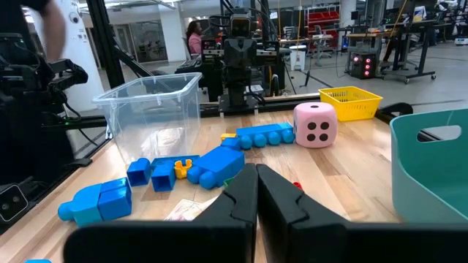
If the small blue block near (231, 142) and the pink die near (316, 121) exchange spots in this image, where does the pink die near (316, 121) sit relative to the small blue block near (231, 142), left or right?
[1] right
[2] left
2
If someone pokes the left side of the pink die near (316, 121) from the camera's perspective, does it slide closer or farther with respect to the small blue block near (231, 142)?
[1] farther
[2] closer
1
